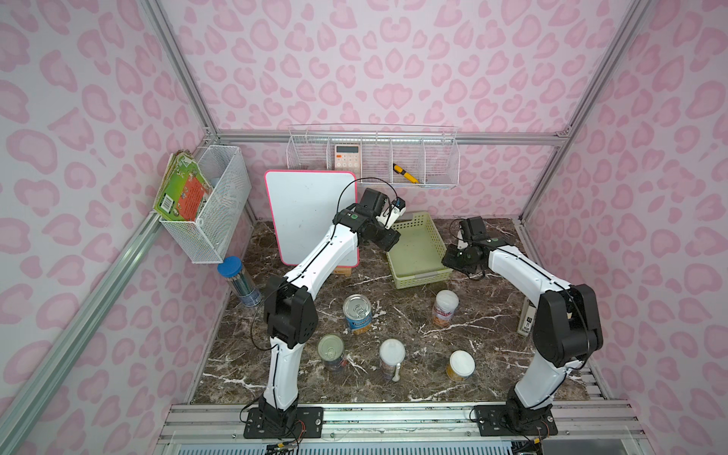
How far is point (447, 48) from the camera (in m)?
0.799
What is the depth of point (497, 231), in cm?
119.0
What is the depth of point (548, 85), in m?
0.869
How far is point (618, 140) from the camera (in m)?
0.805
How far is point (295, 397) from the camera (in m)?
0.659
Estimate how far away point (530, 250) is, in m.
1.150
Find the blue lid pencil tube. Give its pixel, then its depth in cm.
(231, 268), 83.0 cm
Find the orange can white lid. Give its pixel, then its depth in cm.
(460, 366), 77.7 cm
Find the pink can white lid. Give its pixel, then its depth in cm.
(447, 301), 84.9 cm
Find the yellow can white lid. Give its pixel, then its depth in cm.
(392, 351), 73.8 cm
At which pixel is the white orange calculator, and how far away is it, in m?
(347, 156), 0.965 m
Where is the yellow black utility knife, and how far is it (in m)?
(398, 169), 1.010 m
